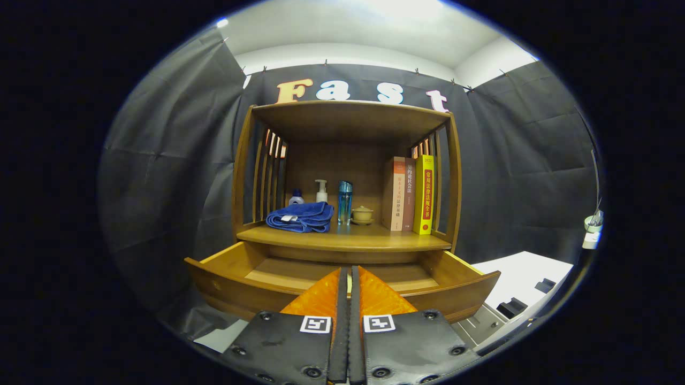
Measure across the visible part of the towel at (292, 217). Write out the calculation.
True size ≈ 21.7 cm
Endpoints: (266, 217), (331, 217)
Apparent size = 331 - 266 = 65 px
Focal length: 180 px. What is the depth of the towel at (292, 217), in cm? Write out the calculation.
Distance from the camera = focal length × true size / apparent size = 180 × 21.7 / 65 = 60.1 cm
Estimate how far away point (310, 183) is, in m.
0.81
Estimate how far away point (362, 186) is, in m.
0.80
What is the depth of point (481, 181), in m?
1.06
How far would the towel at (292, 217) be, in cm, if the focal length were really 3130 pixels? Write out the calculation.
Distance from the camera = focal length × true size / apparent size = 3130 × 21.7 / 65 = 1044.9 cm
